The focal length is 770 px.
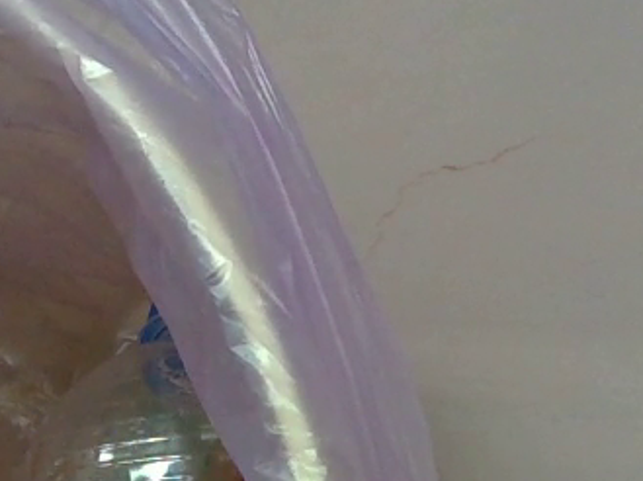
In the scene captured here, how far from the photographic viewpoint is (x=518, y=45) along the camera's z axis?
1.354ft

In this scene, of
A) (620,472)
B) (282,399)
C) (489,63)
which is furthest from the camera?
(489,63)

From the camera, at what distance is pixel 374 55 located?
43.5 cm

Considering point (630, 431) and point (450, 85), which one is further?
point (450, 85)

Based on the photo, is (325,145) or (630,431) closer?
(630,431)

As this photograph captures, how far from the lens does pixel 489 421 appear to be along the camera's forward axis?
0.351 meters

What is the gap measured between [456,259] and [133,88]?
1.015 feet

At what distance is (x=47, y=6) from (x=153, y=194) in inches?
1.08

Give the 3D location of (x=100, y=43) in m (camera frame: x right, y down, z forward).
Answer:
(-0.025, -0.022, 0.090)

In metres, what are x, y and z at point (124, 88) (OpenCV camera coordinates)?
(-0.022, -0.016, 0.087)

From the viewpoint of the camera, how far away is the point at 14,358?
0.745 feet

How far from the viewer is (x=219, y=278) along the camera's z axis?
7.9 cm

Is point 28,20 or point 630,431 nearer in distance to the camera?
point 28,20

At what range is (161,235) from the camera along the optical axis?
0.085 m

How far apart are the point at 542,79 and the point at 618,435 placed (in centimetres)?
18.6

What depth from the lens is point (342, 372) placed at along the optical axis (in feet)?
0.279

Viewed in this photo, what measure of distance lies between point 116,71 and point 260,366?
0.037m

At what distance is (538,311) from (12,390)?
23.8 cm

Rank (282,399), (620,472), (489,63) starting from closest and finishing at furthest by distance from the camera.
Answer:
(282,399) → (620,472) → (489,63)

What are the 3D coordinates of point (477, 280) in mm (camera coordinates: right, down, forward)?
(77, 20, 376)

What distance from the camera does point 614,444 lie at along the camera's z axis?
0.333 metres

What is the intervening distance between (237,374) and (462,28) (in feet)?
1.249

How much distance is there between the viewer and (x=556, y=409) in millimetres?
345
